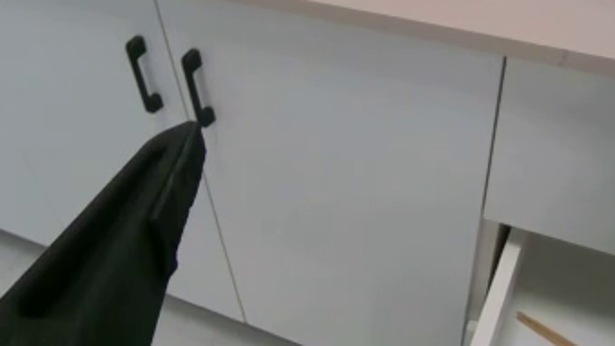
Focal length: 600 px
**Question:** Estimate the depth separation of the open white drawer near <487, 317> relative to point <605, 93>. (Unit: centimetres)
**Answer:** 12 cm more distance.

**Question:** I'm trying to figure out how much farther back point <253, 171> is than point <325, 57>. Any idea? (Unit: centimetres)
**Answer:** About 17 cm further away.

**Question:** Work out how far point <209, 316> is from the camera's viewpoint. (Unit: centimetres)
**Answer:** It's roughly 117 cm from the lens.

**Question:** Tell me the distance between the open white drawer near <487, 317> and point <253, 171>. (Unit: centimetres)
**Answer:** It's about 34 cm.

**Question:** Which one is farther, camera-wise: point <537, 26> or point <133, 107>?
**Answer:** It's point <133, 107>.

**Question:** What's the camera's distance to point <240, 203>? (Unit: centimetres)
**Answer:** Approximately 83 cm.

